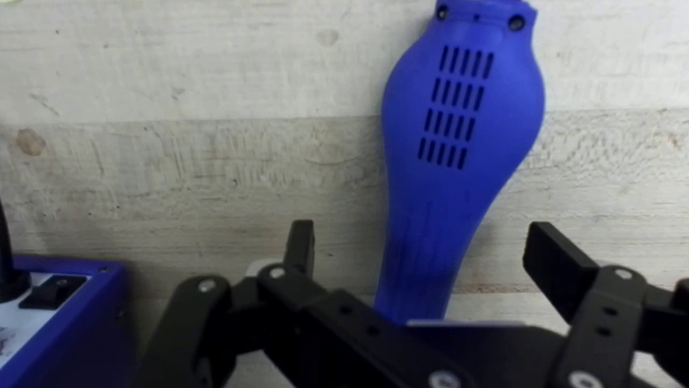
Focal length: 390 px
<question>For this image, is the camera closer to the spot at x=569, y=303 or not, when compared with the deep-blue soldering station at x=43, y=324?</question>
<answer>yes</answer>
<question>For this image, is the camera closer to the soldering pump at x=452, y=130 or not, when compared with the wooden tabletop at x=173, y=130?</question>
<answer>yes</answer>
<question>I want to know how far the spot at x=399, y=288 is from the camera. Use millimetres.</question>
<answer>Looks like 165 millimetres.</answer>
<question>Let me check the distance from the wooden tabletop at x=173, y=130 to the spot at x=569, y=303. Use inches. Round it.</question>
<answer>Approximately 7 inches.</answer>
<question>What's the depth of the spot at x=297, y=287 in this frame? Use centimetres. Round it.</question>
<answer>I'd say 11 centimetres.</answer>
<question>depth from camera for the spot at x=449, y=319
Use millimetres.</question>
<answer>Maybe 210 millimetres.</answer>
